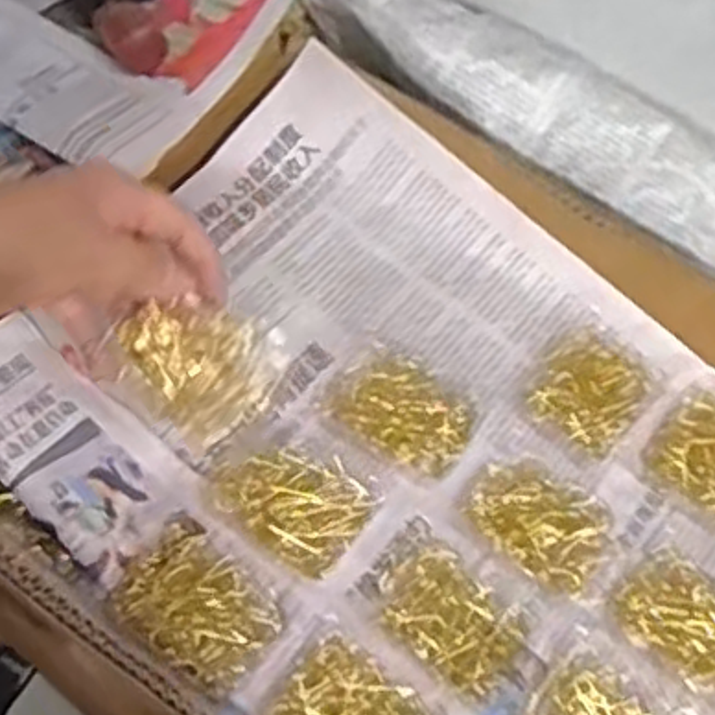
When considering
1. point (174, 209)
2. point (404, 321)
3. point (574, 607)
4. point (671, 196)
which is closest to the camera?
point (174, 209)

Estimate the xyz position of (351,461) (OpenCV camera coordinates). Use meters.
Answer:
(-0.003, 0.051, 0.503)

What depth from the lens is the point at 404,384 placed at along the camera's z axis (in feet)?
1.688

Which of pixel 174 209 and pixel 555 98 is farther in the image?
pixel 555 98

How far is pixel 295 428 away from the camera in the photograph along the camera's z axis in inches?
20.01

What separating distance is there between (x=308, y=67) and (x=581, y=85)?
0.168m

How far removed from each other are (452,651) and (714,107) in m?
0.371

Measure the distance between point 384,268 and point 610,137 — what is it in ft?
0.548

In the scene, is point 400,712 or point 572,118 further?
point 572,118

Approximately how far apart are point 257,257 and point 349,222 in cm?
5.8

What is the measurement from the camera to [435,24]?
61.9cm

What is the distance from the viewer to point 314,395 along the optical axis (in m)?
0.516

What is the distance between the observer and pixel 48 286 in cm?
38.4

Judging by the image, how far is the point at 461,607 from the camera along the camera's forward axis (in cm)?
46.0

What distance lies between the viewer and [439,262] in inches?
22.31

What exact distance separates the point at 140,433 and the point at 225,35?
20.6cm

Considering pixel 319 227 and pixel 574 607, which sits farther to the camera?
pixel 319 227

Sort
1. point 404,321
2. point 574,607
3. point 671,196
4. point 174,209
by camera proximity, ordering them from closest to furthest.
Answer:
1. point 174,209
2. point 574,607
3. point 404,321
4. point 671,196

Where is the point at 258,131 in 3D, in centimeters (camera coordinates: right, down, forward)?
(-5.5, -12.7, 57.3)

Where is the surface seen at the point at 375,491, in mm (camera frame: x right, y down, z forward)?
(8, 62, 482)

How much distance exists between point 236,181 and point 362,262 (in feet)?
0.277

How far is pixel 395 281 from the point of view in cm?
55.6

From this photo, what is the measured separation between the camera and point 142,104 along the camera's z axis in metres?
0.496
